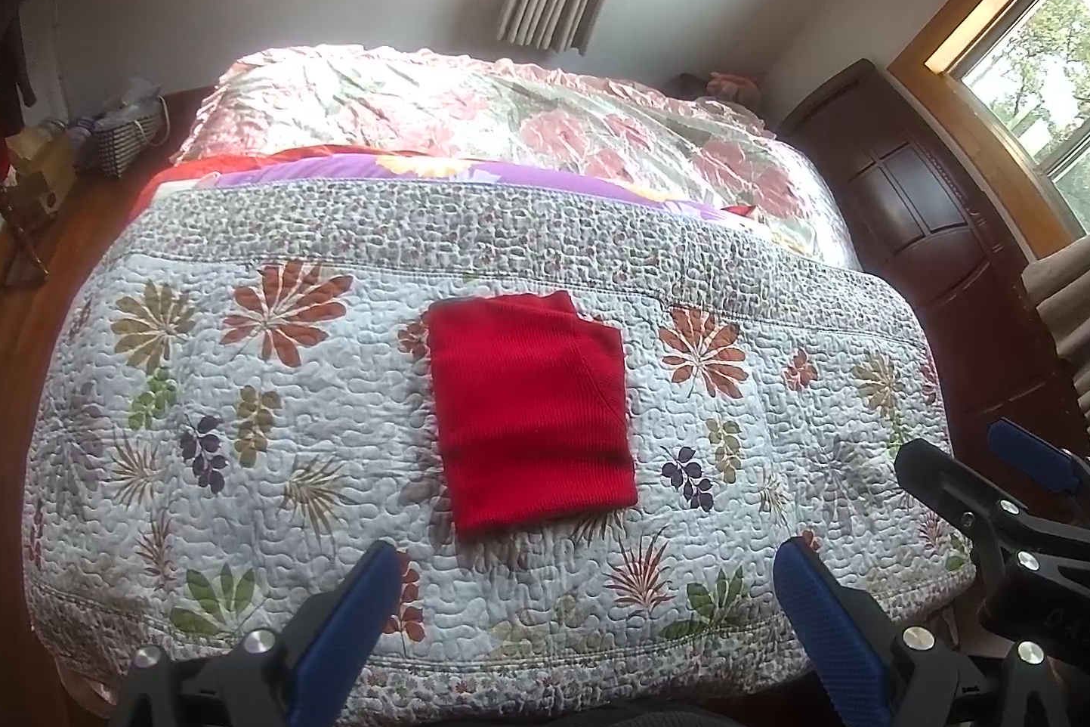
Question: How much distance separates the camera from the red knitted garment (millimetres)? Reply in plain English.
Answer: Roughly 552mm from the viewpoint.

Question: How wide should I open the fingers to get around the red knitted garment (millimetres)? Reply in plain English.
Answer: Approximately 231mm.

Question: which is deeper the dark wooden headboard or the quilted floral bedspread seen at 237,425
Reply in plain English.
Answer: The dark wooden headboard is the farther one.

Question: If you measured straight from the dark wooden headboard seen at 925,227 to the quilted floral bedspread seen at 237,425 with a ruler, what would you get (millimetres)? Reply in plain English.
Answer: It comes to 1682mm.

